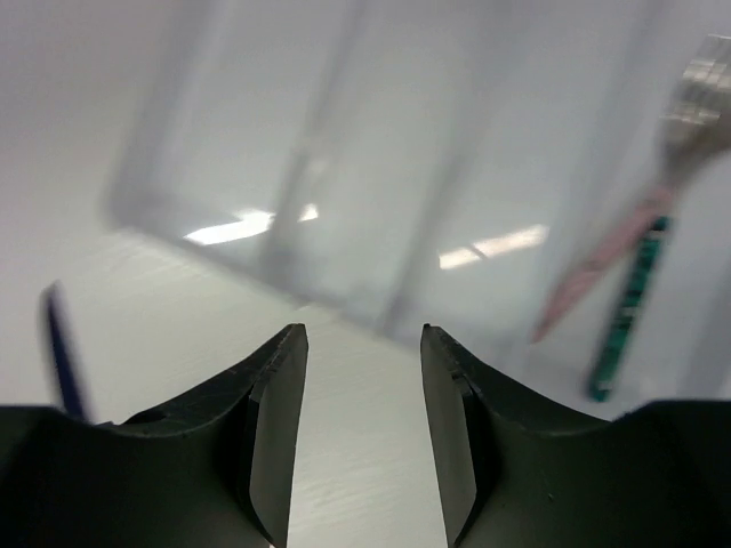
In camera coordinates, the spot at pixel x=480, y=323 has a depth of 11.0 inches.
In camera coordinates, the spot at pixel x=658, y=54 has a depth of 10.3 inches.
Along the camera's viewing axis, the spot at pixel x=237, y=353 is 11.9 inches out.
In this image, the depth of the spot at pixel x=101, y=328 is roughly 12.3 inches.
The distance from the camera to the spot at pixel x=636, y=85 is 10.4 inches.
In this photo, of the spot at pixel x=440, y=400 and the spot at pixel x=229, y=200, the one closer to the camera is the spot at pixel x=440, y=400.
